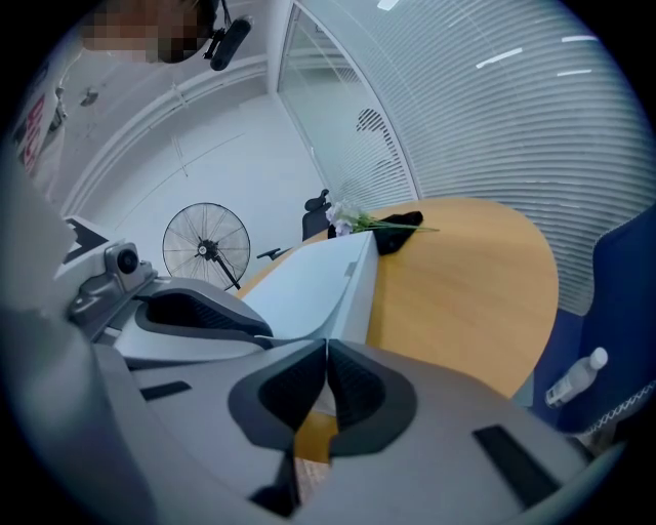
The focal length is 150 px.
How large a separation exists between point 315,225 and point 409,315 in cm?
135.6

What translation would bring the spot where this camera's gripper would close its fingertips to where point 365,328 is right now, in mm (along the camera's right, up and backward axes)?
(48, -24, -66)

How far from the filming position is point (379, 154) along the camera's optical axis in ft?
2.484

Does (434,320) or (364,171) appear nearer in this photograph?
(434,320)

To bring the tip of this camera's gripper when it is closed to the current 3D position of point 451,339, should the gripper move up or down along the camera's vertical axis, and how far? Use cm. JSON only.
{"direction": "down", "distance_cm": 2.3}

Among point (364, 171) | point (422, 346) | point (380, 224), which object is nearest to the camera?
point (422, 346)

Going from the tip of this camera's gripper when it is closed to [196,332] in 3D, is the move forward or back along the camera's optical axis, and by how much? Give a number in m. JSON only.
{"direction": "back", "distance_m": 0.043}

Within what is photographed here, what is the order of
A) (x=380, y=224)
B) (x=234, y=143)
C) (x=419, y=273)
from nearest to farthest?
(x=419, y=273) → (x=380, y=224) → (x=234, y=143)

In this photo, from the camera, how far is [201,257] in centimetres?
110.5

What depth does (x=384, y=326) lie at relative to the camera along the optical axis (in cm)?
17.6

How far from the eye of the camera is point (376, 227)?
423mm

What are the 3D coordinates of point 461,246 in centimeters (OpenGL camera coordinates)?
(24.1, 3.2, -23.3)

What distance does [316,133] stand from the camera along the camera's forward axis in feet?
3.856

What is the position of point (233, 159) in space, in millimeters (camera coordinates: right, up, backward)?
(-1123, 1204, -1403)

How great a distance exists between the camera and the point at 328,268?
0.240m

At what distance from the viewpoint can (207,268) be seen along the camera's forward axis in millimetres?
1148

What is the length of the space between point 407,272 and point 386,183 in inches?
31.83

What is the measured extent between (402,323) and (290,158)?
6.454ft

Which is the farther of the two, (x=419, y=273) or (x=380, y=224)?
(x=380, y=224)

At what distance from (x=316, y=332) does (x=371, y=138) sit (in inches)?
40.10

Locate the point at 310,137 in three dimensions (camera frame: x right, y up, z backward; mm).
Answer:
(-209, 1285, -1310)

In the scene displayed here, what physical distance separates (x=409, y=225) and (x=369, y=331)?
333 mm

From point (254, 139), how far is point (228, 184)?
0.613 meters

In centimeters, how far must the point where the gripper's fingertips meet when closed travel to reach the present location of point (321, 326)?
3.3

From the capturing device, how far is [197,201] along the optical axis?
1381 mm

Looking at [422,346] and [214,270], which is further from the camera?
[214,270]

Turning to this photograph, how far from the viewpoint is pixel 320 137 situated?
1163 mm
